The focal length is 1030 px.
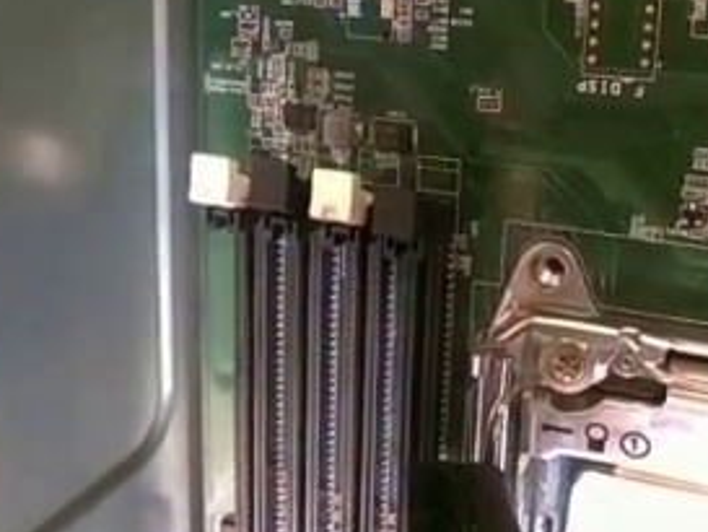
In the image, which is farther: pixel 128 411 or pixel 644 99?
pixel 128 411

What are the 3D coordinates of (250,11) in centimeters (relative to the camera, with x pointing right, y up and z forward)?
(-1.7, 4.1, 16.4)

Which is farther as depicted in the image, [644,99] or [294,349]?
[294,349]

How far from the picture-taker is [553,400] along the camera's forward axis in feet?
0.515

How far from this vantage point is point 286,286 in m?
0.173

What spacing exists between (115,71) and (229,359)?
55 millimetres

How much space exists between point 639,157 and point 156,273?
82 mm

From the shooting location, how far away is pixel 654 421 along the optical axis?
0.150 metres

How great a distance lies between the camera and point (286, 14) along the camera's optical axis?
0.162m

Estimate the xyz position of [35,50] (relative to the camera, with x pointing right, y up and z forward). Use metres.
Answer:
(-0.044, 0.030, 0.140)

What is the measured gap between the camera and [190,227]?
0.177 metres

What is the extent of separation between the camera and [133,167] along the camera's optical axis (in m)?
0.165

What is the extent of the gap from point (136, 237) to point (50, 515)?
0.045 metres

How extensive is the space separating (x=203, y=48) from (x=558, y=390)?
8.0cm

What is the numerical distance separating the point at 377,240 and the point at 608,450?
0.153 ft

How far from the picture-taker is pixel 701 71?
140mm

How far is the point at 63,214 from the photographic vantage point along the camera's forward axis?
151mm

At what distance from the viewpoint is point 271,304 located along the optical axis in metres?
0.176

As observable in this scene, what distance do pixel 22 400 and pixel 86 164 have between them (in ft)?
0.116

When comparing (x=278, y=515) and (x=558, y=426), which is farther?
(x=278, y=515)

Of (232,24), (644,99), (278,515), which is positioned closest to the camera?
(644,99)

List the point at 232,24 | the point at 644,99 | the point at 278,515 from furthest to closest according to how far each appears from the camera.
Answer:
the point at 278,515 → the point at 232,24 → the point at 644,99

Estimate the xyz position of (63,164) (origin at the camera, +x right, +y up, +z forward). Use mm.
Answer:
(-42, 15, 149)
